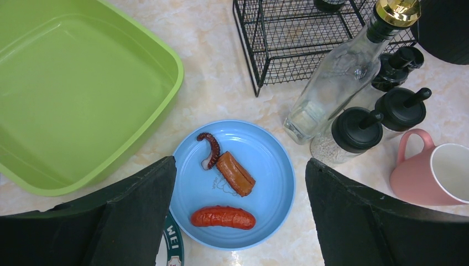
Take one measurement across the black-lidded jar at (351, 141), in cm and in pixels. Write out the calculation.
Real size ~ 5.9 cm
Opposite edges: (337, 117), (359, 155)
Size in pixels = sqrt((359 - 337)**2 + (155 - 117)**2) = 44 px
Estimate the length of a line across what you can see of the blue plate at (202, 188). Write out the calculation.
Real size ~ 19.7 cm
Opposite edges: (228, 249), (238, 121)
Size in pixels = sqrt((238 - 228)**2 + (249 - 121)**2) = 128 px
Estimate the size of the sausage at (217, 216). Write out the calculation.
Real size ~ 9.1 cm
Opposite edges: (192, 215), (255, 219)
Size in pixels = sqrt((255 - 192)**2 + (219 - 215)**2) = 63 px
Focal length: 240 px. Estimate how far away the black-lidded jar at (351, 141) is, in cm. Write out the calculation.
Distance from the camera = focal length * real size / size in pixels = 240 * 5.9 / 44 = 32.2 cm
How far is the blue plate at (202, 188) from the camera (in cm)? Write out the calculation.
Distance from the camera = focal length * real size / size in pixels = 240 * 19.7 / 128 = 36.9 cm
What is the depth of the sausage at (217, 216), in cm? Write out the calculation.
Distance from the camera = focal length * real size / size in pixels = 240 * 9.1 / 63 = 34.7 cm
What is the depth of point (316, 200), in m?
0.13
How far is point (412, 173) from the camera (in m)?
0.35
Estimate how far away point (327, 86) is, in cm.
27.7
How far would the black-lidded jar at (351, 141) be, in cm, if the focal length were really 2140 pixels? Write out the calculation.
Distance from the camera = focal length * real size / size in pixels = 2140 * 5.9 / 44 = 287.0 cm
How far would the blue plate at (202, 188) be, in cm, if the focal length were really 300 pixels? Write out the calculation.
Distance from the camera = focal length * real size / size in pixels = 300 * 19.7 / 128 = 46.2 cm
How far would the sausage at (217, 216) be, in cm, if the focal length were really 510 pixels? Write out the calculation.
Distance from the camera = focal length * real size / size in pixels = 510 * 9.1 / 63 = 73.7 cm
